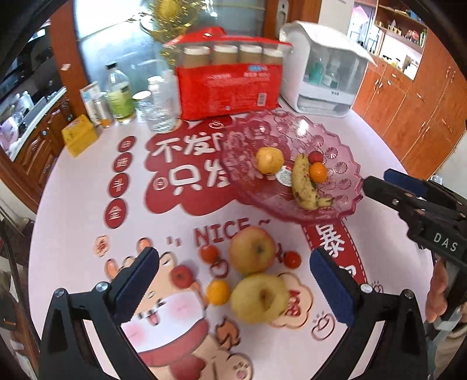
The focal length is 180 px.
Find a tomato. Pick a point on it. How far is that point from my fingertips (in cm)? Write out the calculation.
Where the fingertips would meet: at (232, 245), depth ≈ 13.1 cm
Tomato: at (210, 253), depth ≈ 23.9 cm
Ahead = object depth - fingertip depth = 23.9 - 13.1 = 10.8 cm
Right of the fingertips ≈ -3.1 cm
Down from the fingertips ≈ 4.2 cm
Distance = √(ahead² + right² + down²) = √(10.8² + (-3.1)² + 4.2²) = 12.0 cm
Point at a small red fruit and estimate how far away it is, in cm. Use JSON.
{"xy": [182, 277], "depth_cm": 21.4}
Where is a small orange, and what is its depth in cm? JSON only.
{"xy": [318, 172], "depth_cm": 30.9}
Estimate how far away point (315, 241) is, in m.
0.28
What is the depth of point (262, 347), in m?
0.19
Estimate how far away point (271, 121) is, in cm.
36.5
